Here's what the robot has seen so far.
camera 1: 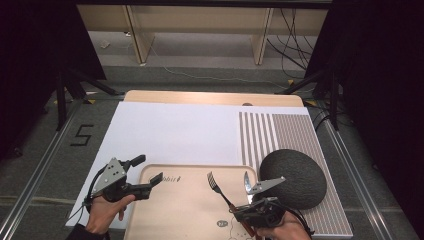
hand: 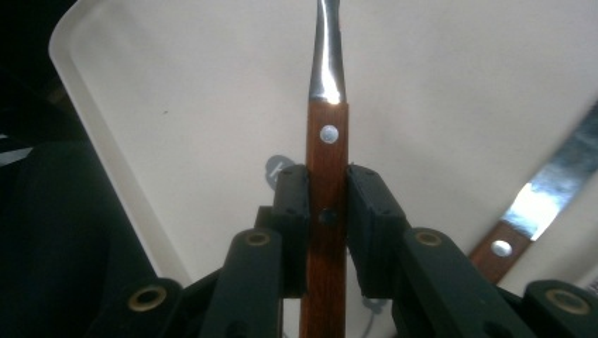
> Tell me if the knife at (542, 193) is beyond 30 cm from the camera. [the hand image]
No
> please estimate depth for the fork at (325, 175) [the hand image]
9.2 cm
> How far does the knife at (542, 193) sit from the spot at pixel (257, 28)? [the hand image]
18.3 cm
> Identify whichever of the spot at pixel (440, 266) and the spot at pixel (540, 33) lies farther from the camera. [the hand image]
The spot at pixel (540, 33)
